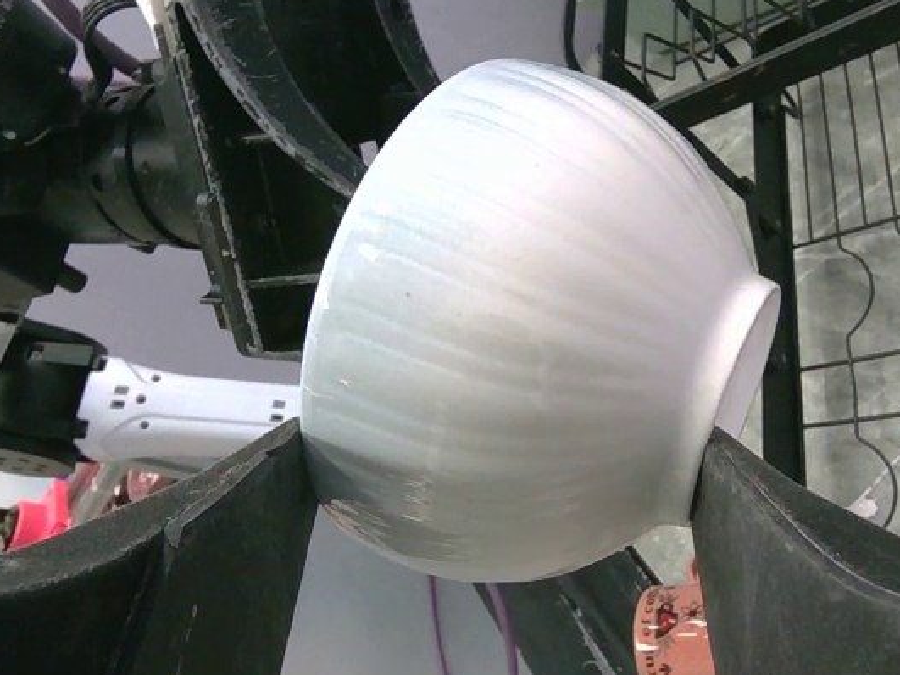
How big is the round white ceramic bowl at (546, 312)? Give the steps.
Actual size ≈ 9.7 cm
Edges: (438, 574), (633, 101)
Size in the image = √((633 - 438)² + (574 - 101)²) = 512 px
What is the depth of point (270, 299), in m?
0.210
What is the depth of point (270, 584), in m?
0.117
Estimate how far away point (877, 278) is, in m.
0.478
